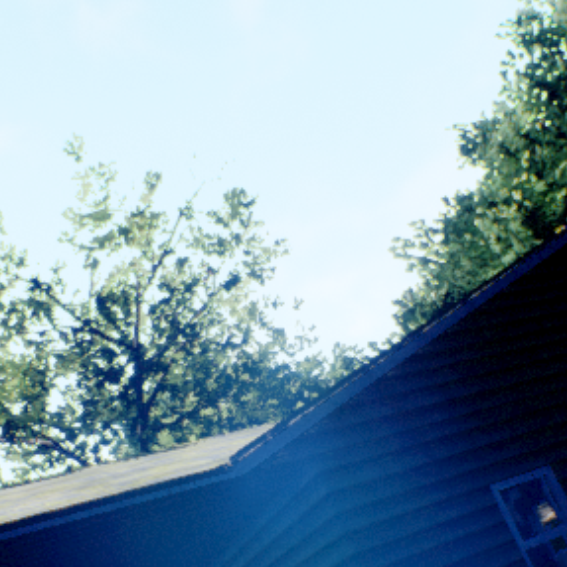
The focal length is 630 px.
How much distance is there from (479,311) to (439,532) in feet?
11.3

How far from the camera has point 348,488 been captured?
22.2ft

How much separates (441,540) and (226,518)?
291 centimetres

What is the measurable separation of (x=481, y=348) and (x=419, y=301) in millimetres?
24867

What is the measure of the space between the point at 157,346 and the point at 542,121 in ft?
79.4

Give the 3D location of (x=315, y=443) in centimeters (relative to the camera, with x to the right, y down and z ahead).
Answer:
(36, 186, 697)

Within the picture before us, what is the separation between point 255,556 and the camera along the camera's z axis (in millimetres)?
8849

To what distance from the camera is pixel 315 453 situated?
690 cm

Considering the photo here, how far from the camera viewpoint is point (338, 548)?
6.54 metres

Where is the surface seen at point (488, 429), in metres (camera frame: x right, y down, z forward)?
(2.63, 1.91, 7.85)

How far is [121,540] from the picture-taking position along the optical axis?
6989mm

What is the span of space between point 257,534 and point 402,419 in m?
2.91

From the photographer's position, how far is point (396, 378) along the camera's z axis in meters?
7.88

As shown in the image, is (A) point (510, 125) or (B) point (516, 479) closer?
(B) point (516, 479)

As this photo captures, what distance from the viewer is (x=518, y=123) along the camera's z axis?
121 feet

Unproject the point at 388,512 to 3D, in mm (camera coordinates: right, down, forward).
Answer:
(1175, 2595, 6724)

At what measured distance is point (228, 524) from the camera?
332 inches

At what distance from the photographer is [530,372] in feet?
28.4

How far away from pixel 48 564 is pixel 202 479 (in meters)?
2.48
